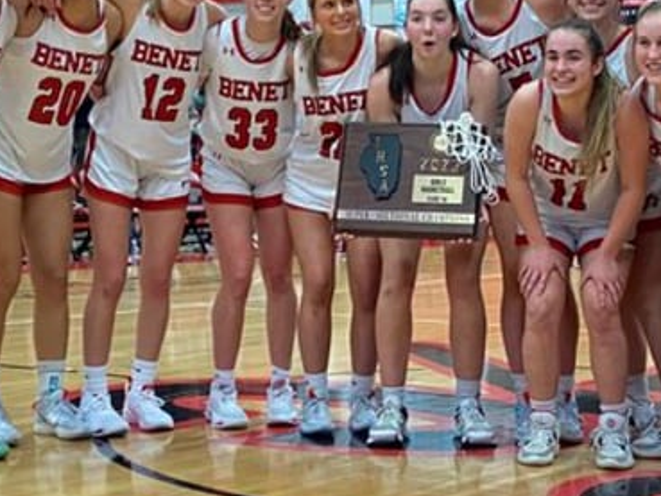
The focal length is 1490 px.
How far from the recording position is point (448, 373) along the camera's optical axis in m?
6.68

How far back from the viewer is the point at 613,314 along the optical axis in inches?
178

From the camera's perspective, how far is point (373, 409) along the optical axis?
5205 mm

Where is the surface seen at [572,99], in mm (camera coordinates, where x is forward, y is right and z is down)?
(4465, 732, -450)

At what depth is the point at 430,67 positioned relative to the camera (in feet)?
15.9

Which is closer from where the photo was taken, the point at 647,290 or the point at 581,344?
the point at 647,290

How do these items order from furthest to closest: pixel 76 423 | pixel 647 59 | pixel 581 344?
pixel 581 344 → pixel 76 423 → pixel 647 59

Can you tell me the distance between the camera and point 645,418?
4842mm

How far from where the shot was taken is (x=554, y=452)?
181 inches

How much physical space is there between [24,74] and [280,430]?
1493mm

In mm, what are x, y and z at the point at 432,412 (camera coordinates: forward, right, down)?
(5615, 387, 623)

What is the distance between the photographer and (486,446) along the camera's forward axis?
4856 mm

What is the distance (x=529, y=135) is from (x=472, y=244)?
18.1 inches

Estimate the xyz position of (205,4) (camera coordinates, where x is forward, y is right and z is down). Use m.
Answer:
(5.11, -0.43, -0.84)

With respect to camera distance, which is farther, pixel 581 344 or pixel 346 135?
pixel 581 344

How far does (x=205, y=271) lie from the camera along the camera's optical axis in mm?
12704

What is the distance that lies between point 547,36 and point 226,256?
1360 millimetres

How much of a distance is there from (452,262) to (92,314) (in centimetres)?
125

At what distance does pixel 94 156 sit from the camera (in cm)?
513

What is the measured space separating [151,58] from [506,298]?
57.1 inches

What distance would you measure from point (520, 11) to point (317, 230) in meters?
1.00

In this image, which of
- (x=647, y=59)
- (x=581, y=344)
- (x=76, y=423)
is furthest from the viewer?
(x=581, y=344)
